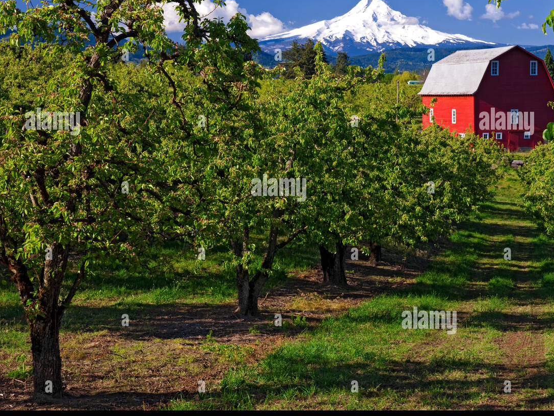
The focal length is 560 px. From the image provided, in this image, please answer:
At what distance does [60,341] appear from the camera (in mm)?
16057

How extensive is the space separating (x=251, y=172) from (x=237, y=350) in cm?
511

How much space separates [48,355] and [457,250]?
29.6m

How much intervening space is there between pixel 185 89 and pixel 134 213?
4.05 meters

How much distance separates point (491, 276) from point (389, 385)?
18365 millimetres

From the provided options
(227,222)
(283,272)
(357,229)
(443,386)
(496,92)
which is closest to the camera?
(443,386)

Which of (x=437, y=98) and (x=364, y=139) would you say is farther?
(x=437, y=98)

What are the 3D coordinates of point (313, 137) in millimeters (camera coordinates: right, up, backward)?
(1253, 2399, -19029)

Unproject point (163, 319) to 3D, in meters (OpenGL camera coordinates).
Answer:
(-3.90, -3.85, -19.21)

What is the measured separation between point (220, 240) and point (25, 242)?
732 cm

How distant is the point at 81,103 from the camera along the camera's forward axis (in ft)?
34.3

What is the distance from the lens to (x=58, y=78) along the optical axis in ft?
35.0

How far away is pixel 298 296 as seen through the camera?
76.8ft

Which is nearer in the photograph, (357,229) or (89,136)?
(89,136)

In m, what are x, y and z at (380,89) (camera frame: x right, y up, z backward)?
(4.27, 4.87, -23.00)

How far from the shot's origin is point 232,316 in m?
19.8

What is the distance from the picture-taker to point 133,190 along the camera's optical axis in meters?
11.1

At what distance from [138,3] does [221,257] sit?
18.8 metres

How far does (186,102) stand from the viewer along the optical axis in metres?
13.4

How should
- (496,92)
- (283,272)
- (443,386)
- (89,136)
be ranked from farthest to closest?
(496,92) → (283,272) → (443,386) → (89,136)

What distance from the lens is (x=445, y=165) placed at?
95.3ft

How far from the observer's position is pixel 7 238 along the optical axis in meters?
10.7

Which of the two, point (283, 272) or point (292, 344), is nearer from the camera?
point (292, 344)
